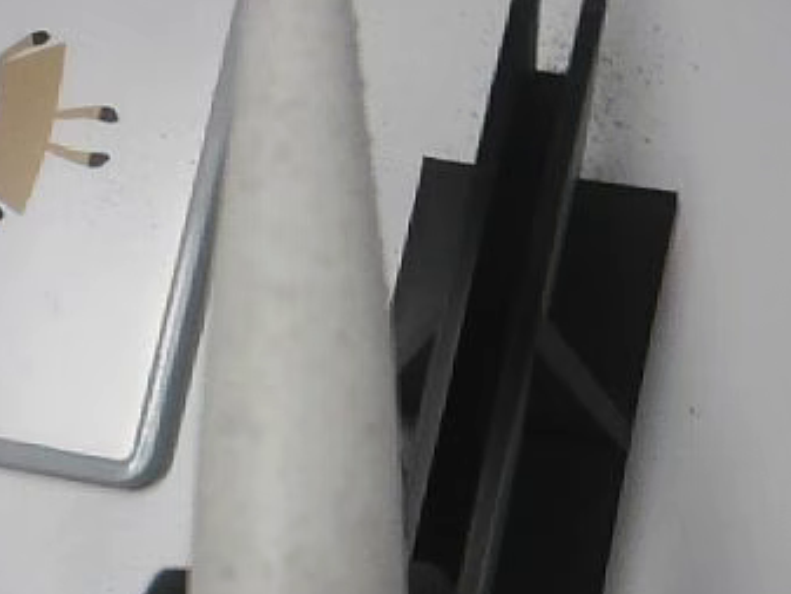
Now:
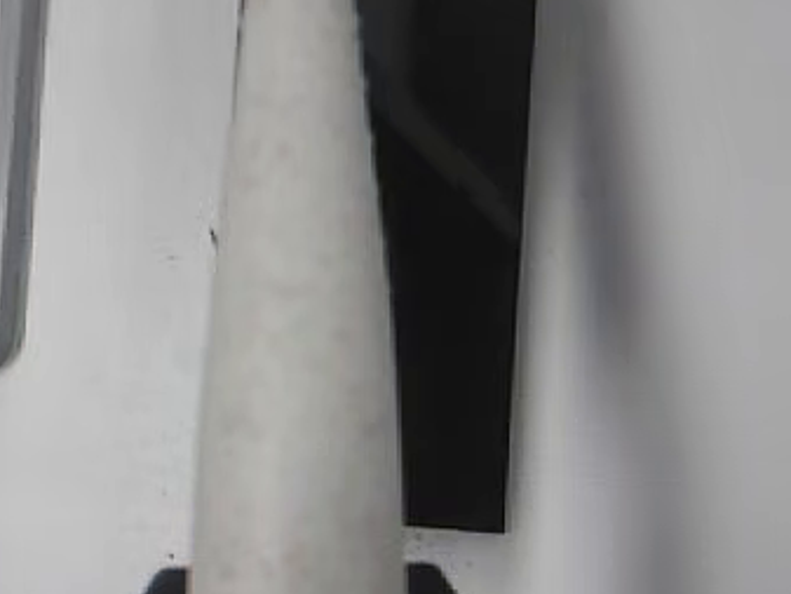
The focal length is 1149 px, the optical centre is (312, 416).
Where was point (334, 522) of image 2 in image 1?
moved
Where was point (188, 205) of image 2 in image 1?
hidden
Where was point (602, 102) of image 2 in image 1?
[716, 336]
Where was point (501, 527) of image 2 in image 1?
out of view
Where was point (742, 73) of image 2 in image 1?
out of view
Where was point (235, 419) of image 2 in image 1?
moved
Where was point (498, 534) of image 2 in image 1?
out of view
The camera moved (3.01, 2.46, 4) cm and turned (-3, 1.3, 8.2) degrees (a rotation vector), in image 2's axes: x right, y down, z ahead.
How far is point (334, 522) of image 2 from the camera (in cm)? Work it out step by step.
In image 1: it moved, so can't triangulate
Estimated depth ~ 9.2 cm
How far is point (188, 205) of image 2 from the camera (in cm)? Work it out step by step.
In image 1: hidden, so can't triangulate
Estimated depth ~ 32.2 cm
